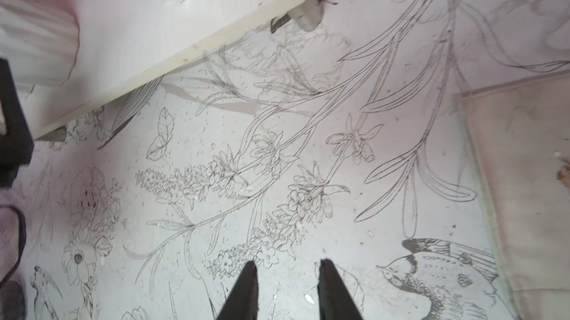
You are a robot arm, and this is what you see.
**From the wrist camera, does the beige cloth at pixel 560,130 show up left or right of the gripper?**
right

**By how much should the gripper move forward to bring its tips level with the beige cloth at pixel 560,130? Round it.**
about 7 centimeters

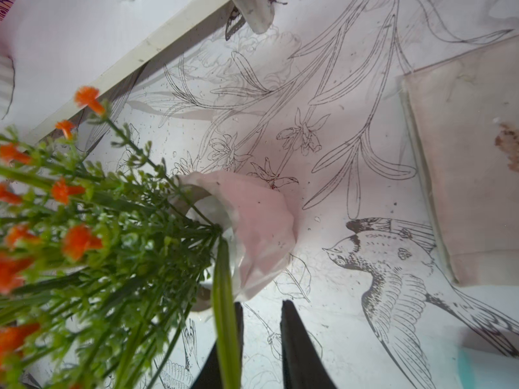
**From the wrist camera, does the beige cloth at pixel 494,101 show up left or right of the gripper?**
right

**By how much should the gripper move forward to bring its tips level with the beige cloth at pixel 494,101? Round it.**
about 7 centimeters

